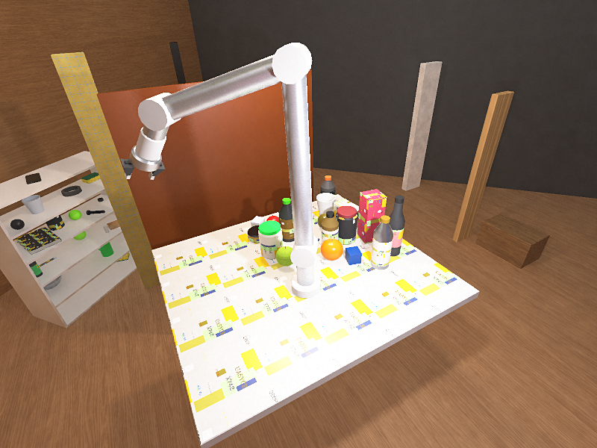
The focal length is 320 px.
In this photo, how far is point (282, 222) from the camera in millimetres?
1237

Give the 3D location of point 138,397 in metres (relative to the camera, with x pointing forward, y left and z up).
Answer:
(1.590, 0.796, -0.863)

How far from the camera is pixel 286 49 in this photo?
652 mm

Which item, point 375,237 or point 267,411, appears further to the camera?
point 375,237

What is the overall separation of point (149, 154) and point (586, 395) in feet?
6.99

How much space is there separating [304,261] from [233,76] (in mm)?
525

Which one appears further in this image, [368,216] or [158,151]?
[368,216]

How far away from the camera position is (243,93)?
0.73 metres

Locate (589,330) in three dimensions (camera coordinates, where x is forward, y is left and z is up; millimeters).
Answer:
(1818, -1654, -605)

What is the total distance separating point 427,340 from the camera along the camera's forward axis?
5.921 ft

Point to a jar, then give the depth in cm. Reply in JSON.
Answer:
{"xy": [270, 239], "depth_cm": 113.7}

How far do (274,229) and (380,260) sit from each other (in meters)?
0.38

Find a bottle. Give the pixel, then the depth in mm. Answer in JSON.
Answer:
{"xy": [382, 244], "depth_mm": 1063}

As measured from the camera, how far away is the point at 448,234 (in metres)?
2.65

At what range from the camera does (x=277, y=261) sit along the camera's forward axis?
3.735ft

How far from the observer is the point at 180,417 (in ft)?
4.92

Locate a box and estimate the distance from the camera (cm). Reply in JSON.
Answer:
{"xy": [370, 213], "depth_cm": 118.1}

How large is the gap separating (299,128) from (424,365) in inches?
58.78

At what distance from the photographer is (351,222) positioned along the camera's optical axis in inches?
46.90

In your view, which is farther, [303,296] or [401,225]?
[401,225]

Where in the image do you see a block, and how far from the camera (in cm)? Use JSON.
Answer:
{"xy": [353, 255], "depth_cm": 112.8}
